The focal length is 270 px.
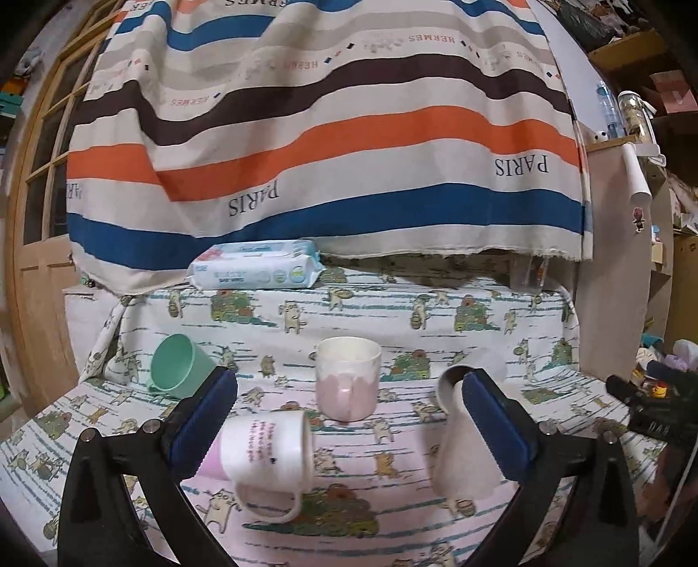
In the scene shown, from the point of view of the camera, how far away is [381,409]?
0.346 meters

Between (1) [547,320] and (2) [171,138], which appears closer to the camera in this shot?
(2) [171,138]

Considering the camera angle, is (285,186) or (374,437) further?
(285,186)

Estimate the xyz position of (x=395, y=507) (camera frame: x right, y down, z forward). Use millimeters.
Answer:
(42, 192, 178)

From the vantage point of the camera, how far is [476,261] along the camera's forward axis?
1.921ft

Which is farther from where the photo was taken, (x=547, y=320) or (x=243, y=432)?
(x=547, y=320)

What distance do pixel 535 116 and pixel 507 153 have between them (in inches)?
4.15

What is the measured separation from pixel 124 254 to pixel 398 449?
494mm

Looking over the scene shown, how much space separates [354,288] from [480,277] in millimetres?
301

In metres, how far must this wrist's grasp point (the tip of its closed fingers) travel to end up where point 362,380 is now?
0.184

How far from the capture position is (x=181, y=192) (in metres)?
0.383

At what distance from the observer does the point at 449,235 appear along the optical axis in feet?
1.247

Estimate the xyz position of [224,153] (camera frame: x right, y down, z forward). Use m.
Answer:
(-0.210, -0.235, 0.381)

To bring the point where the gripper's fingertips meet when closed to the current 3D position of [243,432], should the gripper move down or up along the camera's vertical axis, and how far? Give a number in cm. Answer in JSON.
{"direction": "down", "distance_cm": 8.0}

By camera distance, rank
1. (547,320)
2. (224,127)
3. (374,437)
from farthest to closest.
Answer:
(547,320), (224,127), (374,437)

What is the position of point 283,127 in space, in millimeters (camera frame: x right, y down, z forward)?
(-118, -302, 417)

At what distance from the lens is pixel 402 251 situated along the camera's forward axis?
0.448 meters

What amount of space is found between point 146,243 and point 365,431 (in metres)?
0.436

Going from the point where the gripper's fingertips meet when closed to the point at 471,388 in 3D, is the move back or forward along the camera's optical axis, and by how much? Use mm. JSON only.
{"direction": "back", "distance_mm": 32}

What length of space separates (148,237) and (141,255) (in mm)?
33

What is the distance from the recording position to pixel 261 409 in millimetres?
327

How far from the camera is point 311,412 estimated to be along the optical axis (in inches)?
13.04

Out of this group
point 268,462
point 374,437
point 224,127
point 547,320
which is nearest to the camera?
point 268,462

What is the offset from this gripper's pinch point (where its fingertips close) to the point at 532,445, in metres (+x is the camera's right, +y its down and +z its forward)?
(0.054, 0.010, -0.076)

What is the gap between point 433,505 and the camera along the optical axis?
0.176 m

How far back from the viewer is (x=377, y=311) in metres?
0.406

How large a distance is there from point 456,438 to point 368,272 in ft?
1.192
